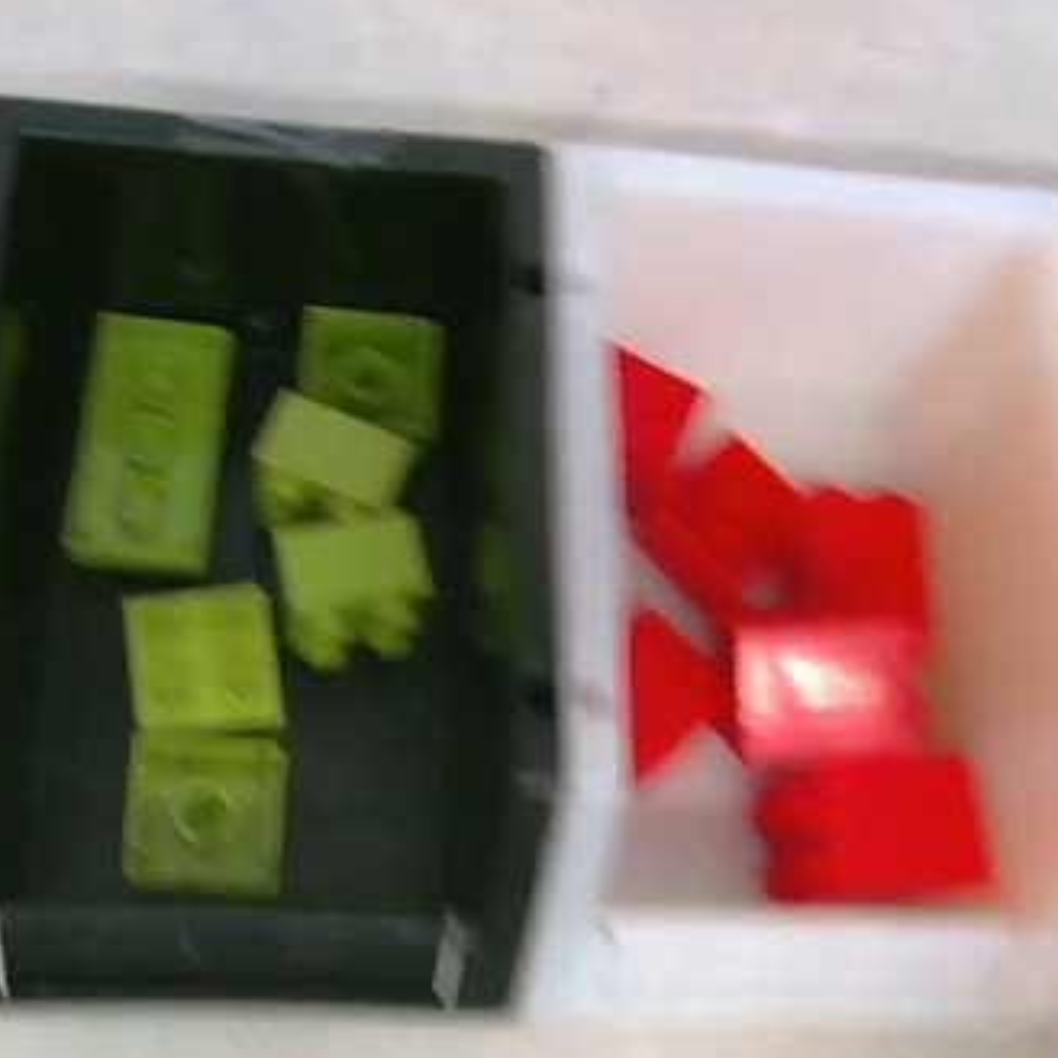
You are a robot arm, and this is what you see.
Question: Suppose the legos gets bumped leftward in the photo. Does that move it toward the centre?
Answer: no

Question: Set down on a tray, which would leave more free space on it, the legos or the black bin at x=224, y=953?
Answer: the legos

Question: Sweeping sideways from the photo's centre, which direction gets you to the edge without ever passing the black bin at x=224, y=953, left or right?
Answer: right

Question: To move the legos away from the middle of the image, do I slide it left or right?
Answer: left

